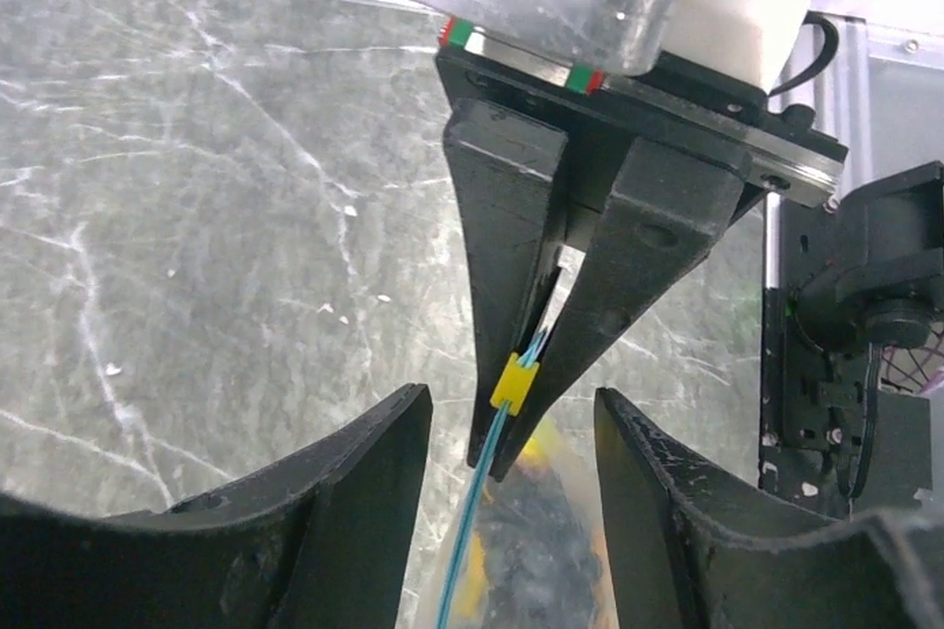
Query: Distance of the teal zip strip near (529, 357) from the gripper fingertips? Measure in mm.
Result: 13
